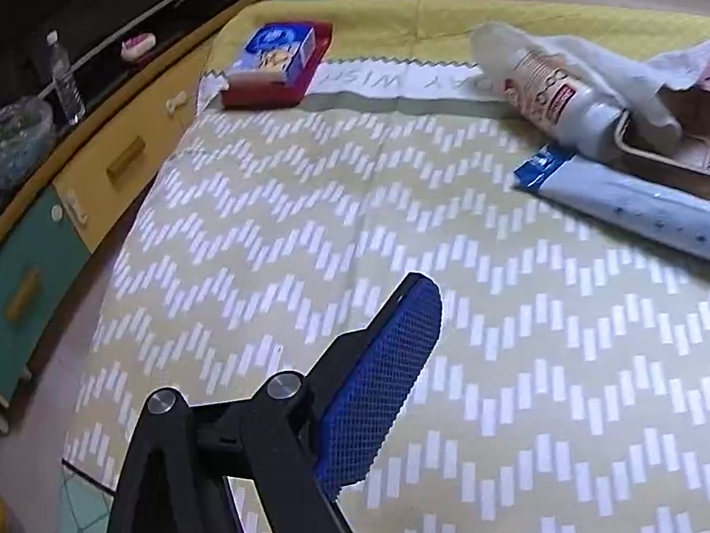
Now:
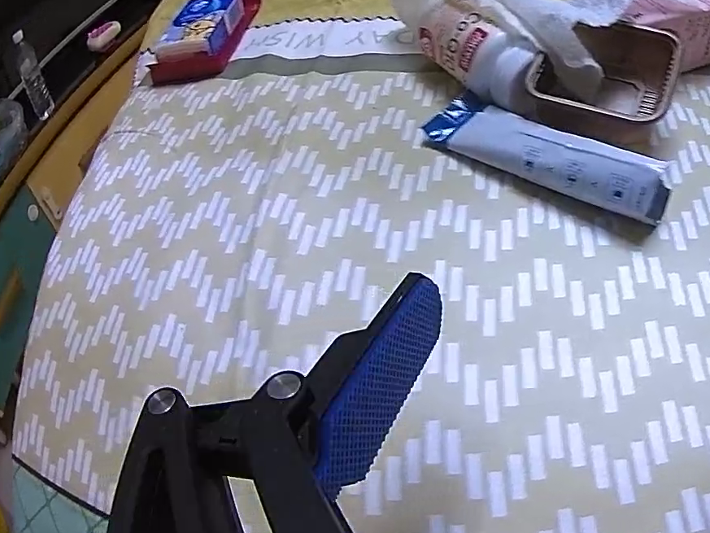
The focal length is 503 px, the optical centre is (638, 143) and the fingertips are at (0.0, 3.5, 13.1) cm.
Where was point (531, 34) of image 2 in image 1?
[616, 92]
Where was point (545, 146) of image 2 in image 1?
[633, 195]
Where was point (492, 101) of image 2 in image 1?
[577, 151]
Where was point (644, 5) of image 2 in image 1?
out of view
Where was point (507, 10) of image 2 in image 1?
[592, 69]
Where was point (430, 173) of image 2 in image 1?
[523, 215]
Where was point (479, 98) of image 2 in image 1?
[563, 147]
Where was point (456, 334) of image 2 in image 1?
[560, 359]
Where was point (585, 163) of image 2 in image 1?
[671, 211]
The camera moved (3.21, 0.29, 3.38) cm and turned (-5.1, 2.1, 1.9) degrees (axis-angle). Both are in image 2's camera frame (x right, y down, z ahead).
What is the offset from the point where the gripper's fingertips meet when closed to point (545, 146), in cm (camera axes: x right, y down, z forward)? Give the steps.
In image 1: (633, 195)
Lens distortion: small
Without the rotation = (633, 195) rotated by (5.1, -2.1, -1.9) degrees = (616, 151)
Shift in x = 616 - 545 = 71 px
Pixels from centre = 616 - 638 = -22 px
Depth = (focal length * move right - pixels from centre * move ahead) / shift = (503 * 3.21 - (-22) * 3.38) / 71 = (1614.63 - (-74.36)) / 71 = 1688.99 / 71 = 23.8 cm
Right of the camera = (x - centre x) * depth / focal length = (545 - 638) * 23.8 / 503 = -4.4 cm
Down from the camera = (y - centre y) * depth / focal length = (146 - 143) * 23.8 / 503 = 0.1 cm
From the fingertips = (right, down, depth) - fingertips = (-4.4, 0.1, 23.8) - (0.0, 3.5, 13.1) = (-4.4, -3.4, 10.7) cm
Would the fingertips close on that exact spot? no
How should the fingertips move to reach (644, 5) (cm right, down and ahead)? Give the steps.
In image 1: out of view, so can't triangulate
Depth ~ 28.5 cm
Right of the camera ~ 0.4 cm
Down from the camera ~ -8.0 cm
From the fingertips = (right, down, depth) - fingertips = (0.4, -8.0, 28.5) - (0.0, 3.5, 13.1) = (0.4, -11.5, 15.4) cm
Would the fingertips close on that exact spot? no
